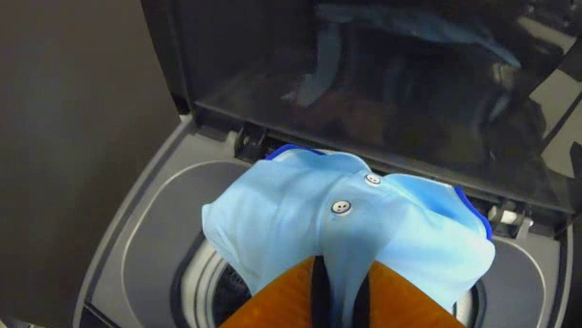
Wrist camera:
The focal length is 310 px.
The spot at pixel x=470, y=165 to the washing machine @ x=144, y=239, how far in mm?
Answer:
~257 mm
Depth-wise, the washing machine @ x=144, y=239 or the spot at pixel x=470, y=165: which comes first?
Answer:
The spot at pixel x=470, y=165
Is the spot at pixel x=172, y=308 more in the foreground than the spot at pixel x=95, y=22?
Answer:
No
please estimate depth for the spot at pixel x=129, y=59
Give it in mm.
Answer:
~247 mm
Can you tell if the spot at pixel x=412, y=269 is closer to the camera than the spot at pixel x=142, y=62?
Answer:
Yes
Is distance camera to the spot at pixel x=501, y=240 smaller than 300 mm?
Answer:
Yes
